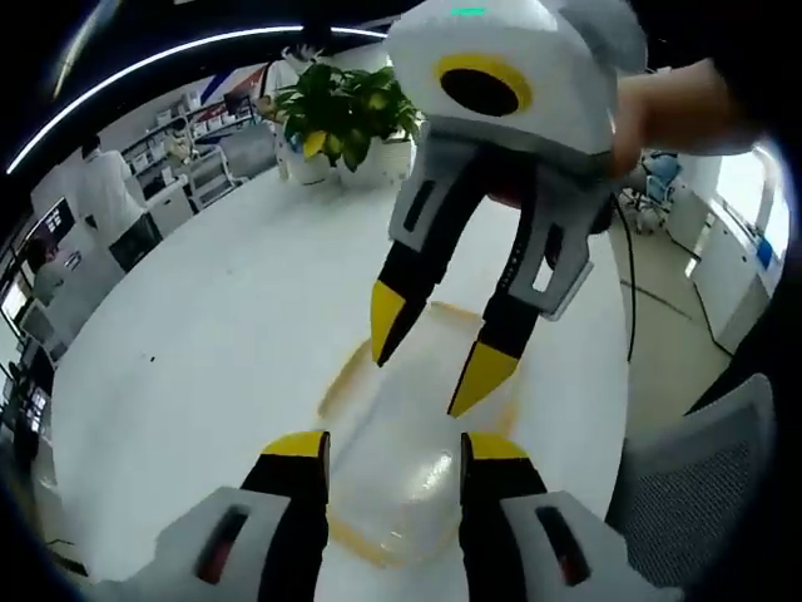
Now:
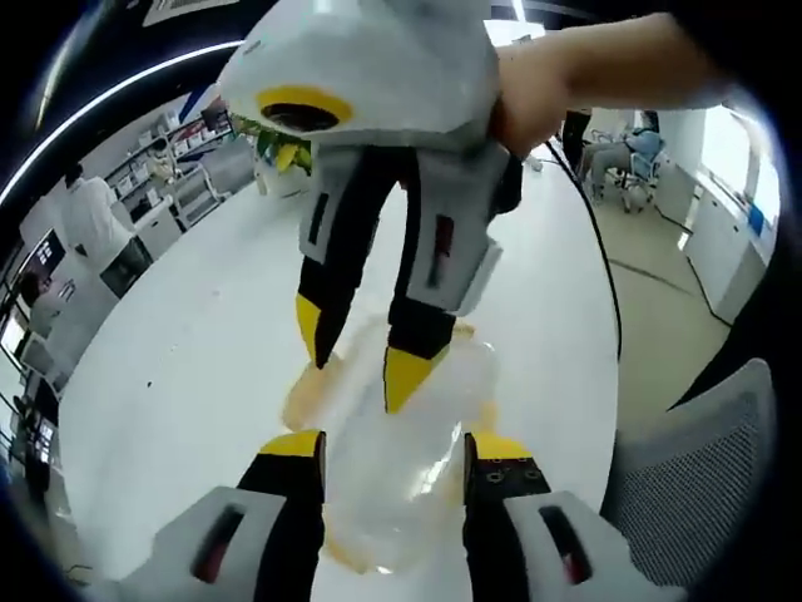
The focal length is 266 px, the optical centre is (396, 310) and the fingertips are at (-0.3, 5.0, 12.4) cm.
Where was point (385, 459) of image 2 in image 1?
[393, 454]
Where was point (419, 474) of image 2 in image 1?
[423, 472]
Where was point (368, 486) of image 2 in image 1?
[374, 483]
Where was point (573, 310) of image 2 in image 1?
[591, 325]
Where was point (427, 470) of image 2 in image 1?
[431, 468]
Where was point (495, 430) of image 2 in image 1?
[510, 434]
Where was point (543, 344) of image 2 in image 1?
[562, 355]
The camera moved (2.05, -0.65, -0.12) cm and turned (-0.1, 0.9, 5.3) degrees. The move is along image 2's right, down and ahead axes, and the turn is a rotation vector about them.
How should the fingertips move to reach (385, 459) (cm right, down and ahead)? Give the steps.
In image 1: (393, 454)
Lens distortion: too large to triangulate
Depth ≈ 19.9 cm
Right of the camera ≈ -1.0 cm
Down from the camera ≈ 12.6 cm
Offset = (right, down, depth) − fingertips = (-1.0, 12.6, 19.9) − (-0.3, 5.0, 12.4) = (-0.7, 7.6, 7.5) cm
Between the fingers? no
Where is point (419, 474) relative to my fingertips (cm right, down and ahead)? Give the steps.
In image 1: (423, 472)
Lens distortion: too large to triangulate
Depth ≈ 18.6 cm
Right of the camera ≈ 1.8 cm
Down from the camera ≈ 13.3 cm
Offset = (right, down, depth) − fingertips = (1.8, 13.3, 18.6) − (-0.3, 5.0, 12.4) = (2.1, 8.3, 6.2) cm
Between the fingers? no
